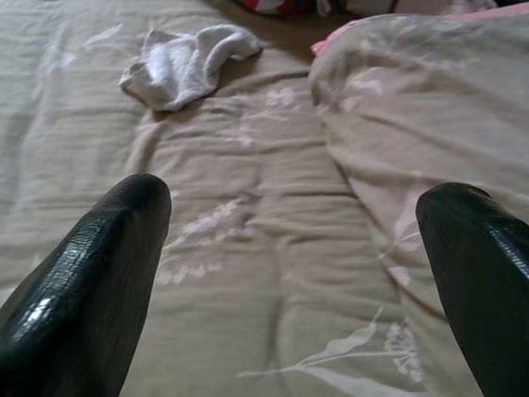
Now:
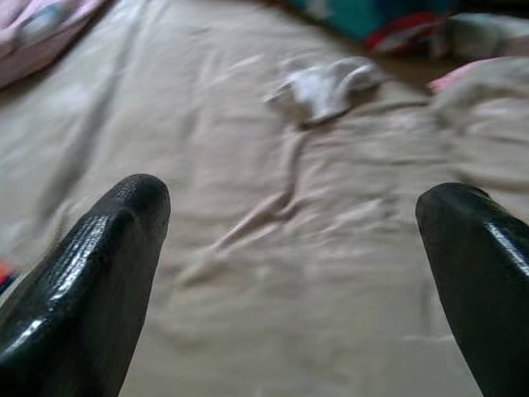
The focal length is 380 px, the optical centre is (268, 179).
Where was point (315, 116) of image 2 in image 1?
[172, 101]
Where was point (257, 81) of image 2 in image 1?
[112, 60]
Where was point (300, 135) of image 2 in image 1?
[156, 126]
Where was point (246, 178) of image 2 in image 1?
[82, 187]
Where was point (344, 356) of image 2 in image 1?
out of view
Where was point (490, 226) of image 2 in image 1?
on the gripper
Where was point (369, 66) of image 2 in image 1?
[242, 33]
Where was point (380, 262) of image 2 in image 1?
[228, 280]
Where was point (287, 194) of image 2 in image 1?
hidden
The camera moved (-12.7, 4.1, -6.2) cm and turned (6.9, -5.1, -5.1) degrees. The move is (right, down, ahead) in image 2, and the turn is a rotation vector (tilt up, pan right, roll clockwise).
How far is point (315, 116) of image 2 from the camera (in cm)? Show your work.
Same point in image 1: (172, 101)
Lens distortion: small
With the camera's turn undone = (172, 101) rotated by (-6.9, 5.1, 5.1) degrees = (214, 142)
Disparity in x = 214 - 315 = -101 px
Pixels from centre = 214 - 268 = -54 px
Depth = (focal length * move right - pixels from centre * move ahead) / disparity = (380 * (-12.7) - (-54) * (-6.2)) / (-101) = (-4826 - 334.8) / (-101) = -5160.8 / (-101) = 51.1 cm
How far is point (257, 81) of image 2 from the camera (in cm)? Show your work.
Same point in image 1: (112, 60)
Lens distortion: small
With the camera's turn undone = (112, 60) rotated by (-6.9, 5.1, 5.1) degrees = (163, 100)
Disparity in x = 163 - 257 = -94 px
Pixels from centre = 163 - 268 = -105 px
Depth = (focal length * move right - pixels from centre * move ahead) / disparity = (380 * (-12.7) - (-105) * (-6.2)) / (-94) = (-4826 - 651) / (-94) = -5477 / (-94) = 58.3 cm
